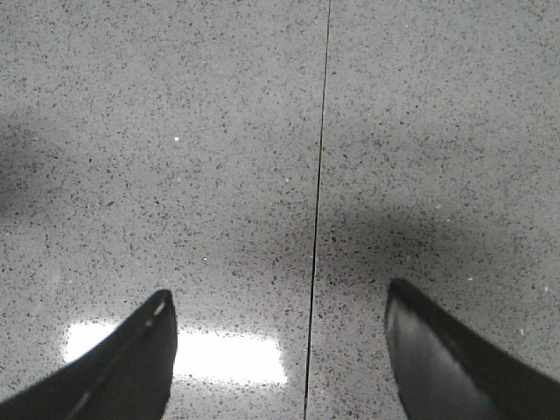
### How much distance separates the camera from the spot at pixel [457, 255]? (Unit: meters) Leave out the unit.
0.310

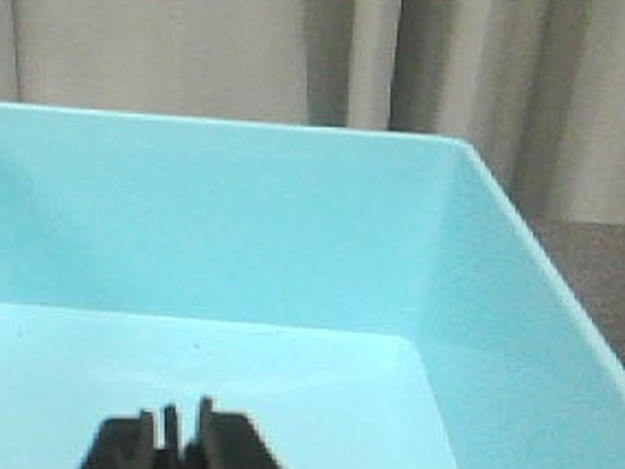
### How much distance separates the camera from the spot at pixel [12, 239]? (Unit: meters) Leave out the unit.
0.508

